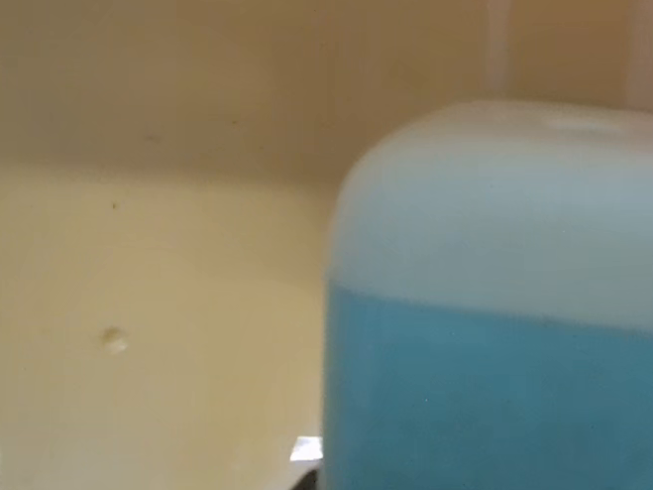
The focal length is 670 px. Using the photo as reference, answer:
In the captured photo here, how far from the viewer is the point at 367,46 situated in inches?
5.29

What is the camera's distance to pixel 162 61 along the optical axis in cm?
13.9

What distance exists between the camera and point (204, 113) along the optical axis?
0.464 ft

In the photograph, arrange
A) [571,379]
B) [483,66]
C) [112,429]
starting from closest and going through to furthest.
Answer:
[571,379], [483,66], [112,429]

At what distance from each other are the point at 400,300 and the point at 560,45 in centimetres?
8.7

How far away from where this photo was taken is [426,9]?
0.13 m

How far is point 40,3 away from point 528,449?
116 millimetres

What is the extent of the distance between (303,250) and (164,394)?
3.9 centimetres

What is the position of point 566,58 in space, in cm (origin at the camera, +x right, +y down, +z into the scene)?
(5.0, -3.6, 13.1)

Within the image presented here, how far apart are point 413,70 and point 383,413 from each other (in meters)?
0.08

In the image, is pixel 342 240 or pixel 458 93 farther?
pixel 458 93

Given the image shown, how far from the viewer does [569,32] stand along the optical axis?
12.9 centimetres

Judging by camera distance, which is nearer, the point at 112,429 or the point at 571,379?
the point at 571,379

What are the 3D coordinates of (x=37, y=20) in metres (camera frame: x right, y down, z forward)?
(-0.050, -0.039, 0.139)

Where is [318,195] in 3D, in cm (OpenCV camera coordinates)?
(-0.1, -1.0, 14.5)

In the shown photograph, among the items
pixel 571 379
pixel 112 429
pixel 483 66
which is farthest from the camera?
pixel 112 429

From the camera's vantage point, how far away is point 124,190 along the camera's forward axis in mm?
147

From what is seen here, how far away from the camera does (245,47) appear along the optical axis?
0.449 ft

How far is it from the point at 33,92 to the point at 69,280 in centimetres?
3.4

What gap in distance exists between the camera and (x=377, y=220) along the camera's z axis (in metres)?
0.07

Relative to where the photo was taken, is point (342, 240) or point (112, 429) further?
point (112, 429)

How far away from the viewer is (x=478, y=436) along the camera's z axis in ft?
0.22
